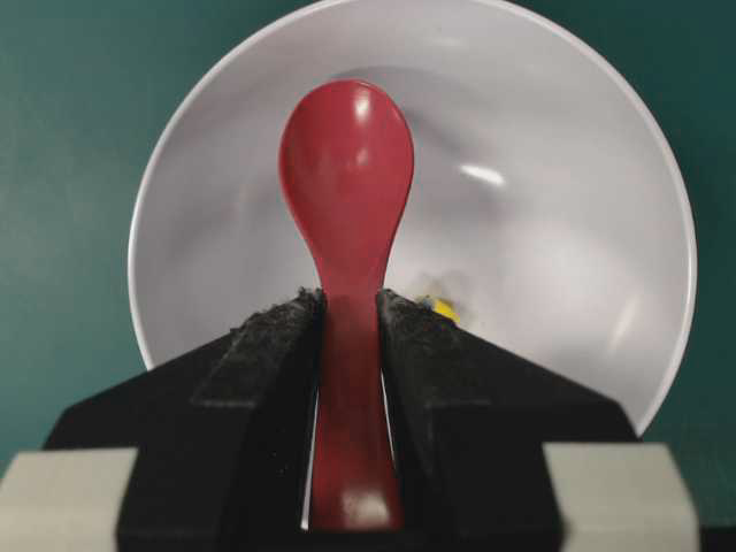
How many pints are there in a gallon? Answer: There are 8 pints in a gallon.
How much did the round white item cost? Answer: The photo can't tell me that.
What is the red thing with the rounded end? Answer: A spoon.
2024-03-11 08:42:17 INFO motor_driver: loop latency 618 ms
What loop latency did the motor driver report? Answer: The motor driver reported a loop latency of 618 ms.
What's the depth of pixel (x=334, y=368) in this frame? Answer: 15.8 cm.
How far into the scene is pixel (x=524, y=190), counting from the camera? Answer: 25.4 cm.
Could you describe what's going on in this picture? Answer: A gripper with dark jaws is holding a red spoon upright in the view, above a white bowl. The bowl rests on a dark green surface, and a small bit of yellow shows near one of the jaws.
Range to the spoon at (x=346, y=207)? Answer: 17.5 cm.
